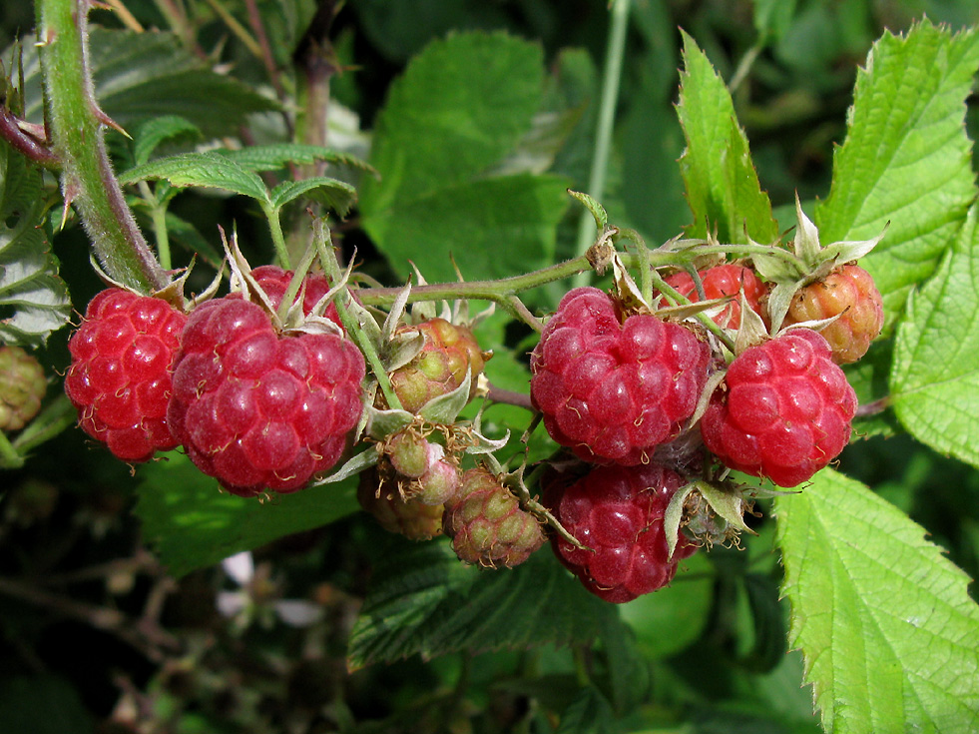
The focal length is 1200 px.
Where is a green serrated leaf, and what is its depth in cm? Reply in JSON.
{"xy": [467, 606], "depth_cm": 14.6}
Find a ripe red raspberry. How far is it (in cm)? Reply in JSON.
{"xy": [261, 398], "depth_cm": 10.3}
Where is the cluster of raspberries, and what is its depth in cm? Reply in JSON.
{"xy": [574, 390], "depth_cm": 10.8}
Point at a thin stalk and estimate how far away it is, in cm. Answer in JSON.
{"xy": [479, 287], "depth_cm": 11.8}
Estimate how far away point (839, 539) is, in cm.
12.8
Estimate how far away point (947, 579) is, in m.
0.13
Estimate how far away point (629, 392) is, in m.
0.11
